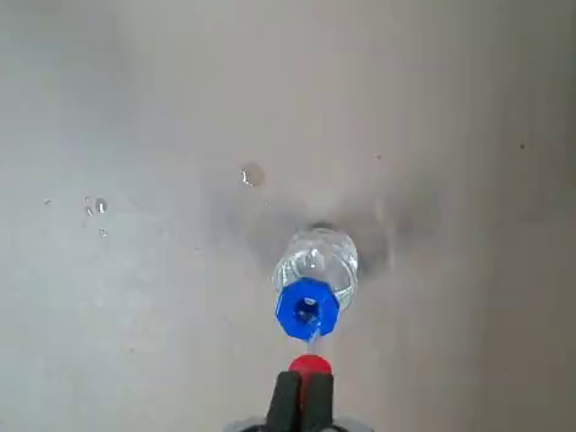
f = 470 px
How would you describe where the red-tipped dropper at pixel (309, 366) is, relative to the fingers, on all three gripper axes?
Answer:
0.0 inches right, then 0.4 inches up, then 0.1 inches forward
